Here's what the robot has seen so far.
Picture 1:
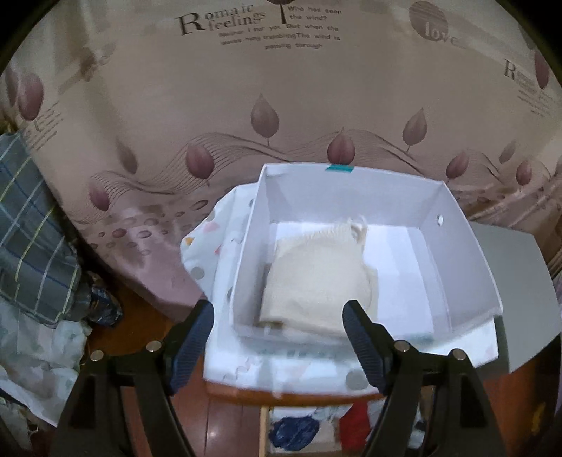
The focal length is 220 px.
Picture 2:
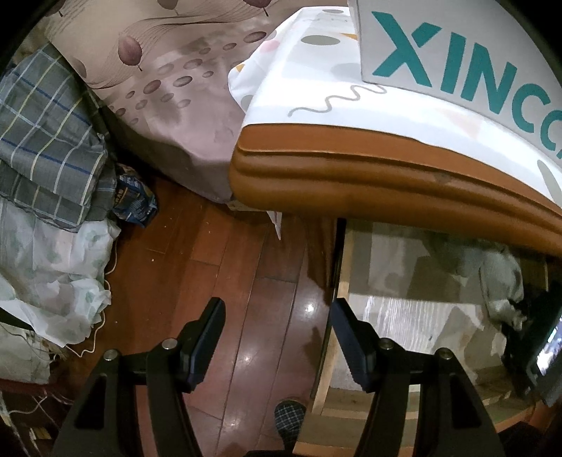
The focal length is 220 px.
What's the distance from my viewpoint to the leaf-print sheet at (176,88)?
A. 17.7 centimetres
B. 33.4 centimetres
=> B. 33.4 centimetres
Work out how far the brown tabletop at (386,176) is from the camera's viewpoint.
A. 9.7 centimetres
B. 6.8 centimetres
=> B. 6.8 centimetres
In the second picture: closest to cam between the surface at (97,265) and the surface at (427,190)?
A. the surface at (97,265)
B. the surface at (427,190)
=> B. the surface at (427,190)
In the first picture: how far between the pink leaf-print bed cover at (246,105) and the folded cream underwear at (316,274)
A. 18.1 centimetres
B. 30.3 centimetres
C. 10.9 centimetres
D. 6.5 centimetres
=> B. 30.3 centimetres
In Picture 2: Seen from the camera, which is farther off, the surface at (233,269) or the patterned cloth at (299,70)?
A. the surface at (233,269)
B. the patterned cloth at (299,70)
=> A. the surface at (233,269)
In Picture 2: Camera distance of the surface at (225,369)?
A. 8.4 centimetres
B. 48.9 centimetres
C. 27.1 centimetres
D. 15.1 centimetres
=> B. 48.9 centimetres
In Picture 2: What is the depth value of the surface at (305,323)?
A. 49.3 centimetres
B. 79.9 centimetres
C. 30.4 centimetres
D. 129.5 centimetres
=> A. 49.3 centimetres
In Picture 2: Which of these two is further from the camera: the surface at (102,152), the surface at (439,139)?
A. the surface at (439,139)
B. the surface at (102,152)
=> B. the surface at (102,152)
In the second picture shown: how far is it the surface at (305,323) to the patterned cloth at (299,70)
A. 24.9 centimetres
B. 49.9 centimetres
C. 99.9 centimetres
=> B. 49.9 centimetres
